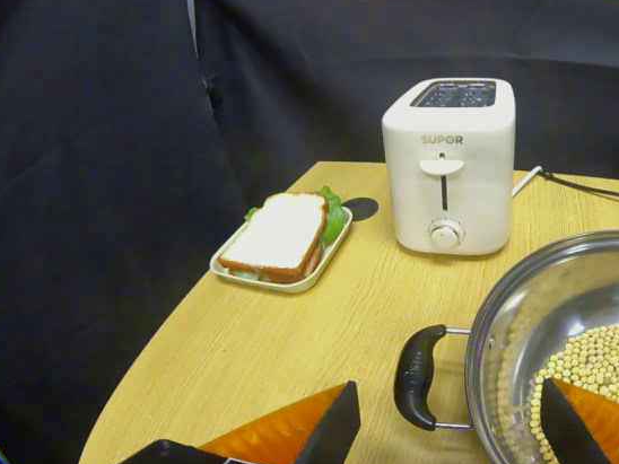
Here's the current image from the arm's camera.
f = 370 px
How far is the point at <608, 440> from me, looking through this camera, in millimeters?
Approx. 65 millimeters.
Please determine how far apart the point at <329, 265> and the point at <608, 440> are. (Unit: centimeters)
Approx. 32.4 centimeters.
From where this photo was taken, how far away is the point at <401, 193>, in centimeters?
Approx. 32.2 centimeters.
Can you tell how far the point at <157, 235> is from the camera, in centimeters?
Approx. 66.6 centimeters.
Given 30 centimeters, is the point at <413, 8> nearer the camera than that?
No.
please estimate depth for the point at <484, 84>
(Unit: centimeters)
Approx. 37.4 centimeters.
